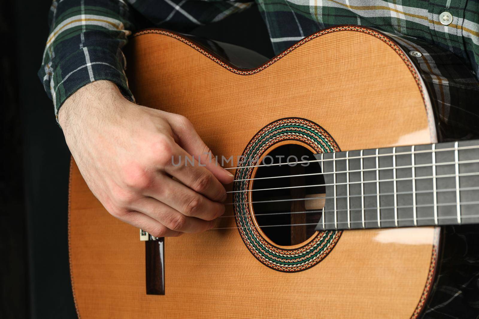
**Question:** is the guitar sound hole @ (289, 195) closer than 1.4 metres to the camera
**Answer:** Yes

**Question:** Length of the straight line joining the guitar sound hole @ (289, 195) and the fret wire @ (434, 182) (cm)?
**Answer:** 16.5 centimetres

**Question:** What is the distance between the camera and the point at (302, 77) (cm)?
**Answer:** 51.9 centimetres

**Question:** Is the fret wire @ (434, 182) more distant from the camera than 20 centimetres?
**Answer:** Yes

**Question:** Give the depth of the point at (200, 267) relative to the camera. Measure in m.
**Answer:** 0.562 metres

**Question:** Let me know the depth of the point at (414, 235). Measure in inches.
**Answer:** 17.8 inches

